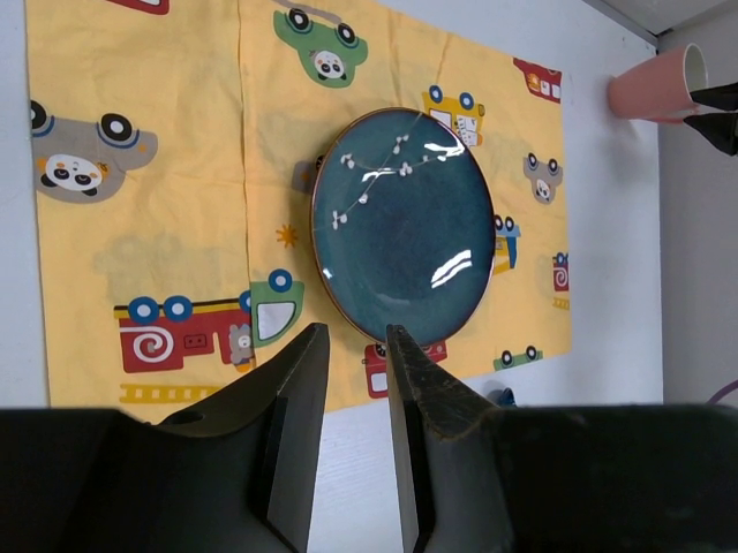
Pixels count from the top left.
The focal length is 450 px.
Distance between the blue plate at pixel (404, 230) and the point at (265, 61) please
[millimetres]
That's roughly 182 mm.
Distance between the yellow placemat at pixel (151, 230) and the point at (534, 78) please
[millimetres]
That's roughly 483 mm.
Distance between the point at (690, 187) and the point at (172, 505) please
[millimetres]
That's roughly 945 mm.
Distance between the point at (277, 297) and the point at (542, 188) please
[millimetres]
That's roughly 378 mm.
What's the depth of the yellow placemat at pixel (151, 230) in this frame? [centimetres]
Depth: 30.1 cm.
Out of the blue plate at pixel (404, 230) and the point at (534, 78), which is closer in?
The blue plate at pixel (404, 230), by the look of it.
